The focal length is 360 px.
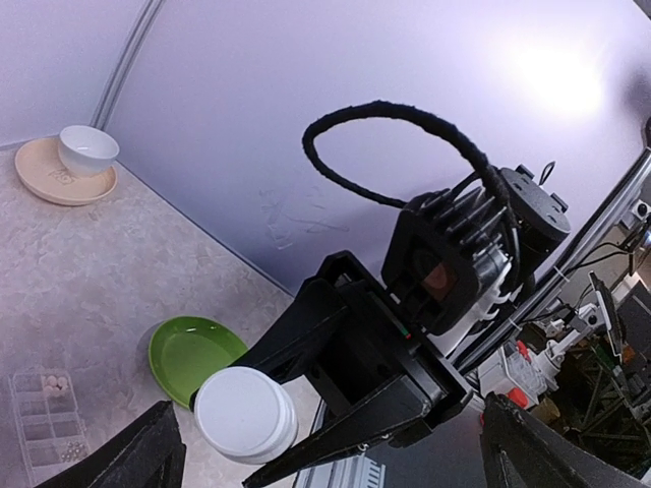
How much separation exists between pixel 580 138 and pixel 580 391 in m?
3.839

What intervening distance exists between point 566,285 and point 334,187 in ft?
1.731

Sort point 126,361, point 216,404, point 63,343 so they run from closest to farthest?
point 216,404, point 63,343, point 126,361

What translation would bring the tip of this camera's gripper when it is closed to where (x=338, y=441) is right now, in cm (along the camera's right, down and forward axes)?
(0.3, 2.5, 2.9)

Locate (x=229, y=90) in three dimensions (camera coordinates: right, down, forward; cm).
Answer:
(-19.4, -30.6, 65.5)

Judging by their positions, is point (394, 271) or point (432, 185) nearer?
point (394, 271)

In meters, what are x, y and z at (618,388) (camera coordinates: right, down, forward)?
(2.872, 1.418, 2.505)

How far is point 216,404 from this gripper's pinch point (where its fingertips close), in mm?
36

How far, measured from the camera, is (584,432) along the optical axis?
8.148 feet

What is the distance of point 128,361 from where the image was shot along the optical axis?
36.7 centimetres

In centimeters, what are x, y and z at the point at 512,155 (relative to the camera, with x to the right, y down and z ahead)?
(34.3, -16.6, 59.2)

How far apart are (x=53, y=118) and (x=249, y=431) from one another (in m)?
0.790

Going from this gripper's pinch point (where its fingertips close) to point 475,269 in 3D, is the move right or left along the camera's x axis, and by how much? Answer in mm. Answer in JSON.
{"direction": "right", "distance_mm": 39}

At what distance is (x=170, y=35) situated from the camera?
0.633m

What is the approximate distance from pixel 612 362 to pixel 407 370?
4.143m

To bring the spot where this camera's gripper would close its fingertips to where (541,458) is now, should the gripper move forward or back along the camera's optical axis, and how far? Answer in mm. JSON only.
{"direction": "back", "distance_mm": 34}

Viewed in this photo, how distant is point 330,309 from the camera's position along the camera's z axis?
158 mm

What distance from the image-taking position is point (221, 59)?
63.5 cm

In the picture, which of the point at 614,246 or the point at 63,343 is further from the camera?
the point at 614,246

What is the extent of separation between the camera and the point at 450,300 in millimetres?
110

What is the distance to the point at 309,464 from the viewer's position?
120 mm

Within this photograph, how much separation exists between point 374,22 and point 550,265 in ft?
1.934

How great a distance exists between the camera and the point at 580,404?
9.589 feet

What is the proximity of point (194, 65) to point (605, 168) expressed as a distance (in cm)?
86.2

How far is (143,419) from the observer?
0.078m

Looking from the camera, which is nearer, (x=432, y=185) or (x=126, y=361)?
(x=126, y=361)

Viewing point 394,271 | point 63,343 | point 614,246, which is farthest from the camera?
point 614,246
